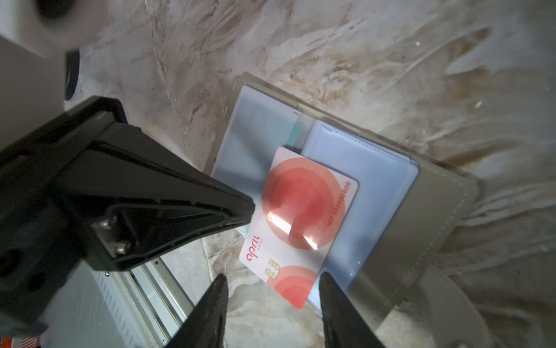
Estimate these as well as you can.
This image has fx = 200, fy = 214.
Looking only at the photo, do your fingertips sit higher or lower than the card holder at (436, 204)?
Lower
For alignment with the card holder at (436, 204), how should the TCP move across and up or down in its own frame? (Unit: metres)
Right 0.082 m; up 0.030 m
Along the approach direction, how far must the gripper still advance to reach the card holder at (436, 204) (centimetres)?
Approximately 1.8 cm
